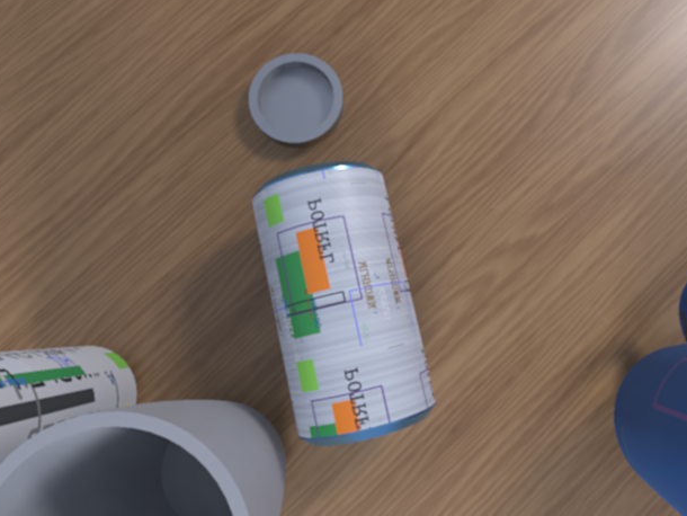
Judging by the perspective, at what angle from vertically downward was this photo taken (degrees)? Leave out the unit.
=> 9
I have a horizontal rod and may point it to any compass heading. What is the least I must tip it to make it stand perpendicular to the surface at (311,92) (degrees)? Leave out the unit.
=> 90
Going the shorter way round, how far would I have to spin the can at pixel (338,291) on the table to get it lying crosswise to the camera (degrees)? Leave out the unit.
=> 78
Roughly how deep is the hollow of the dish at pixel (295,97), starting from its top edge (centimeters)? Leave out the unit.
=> 0.8
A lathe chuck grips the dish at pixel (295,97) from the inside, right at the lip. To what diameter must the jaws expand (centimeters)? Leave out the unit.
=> 4.3
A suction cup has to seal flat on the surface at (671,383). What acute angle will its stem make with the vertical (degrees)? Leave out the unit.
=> 85
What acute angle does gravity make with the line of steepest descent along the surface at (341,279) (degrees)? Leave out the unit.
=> 83
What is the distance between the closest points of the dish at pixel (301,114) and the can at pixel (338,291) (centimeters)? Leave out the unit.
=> 3.1
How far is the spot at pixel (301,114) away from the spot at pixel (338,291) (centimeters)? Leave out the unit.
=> 12.6
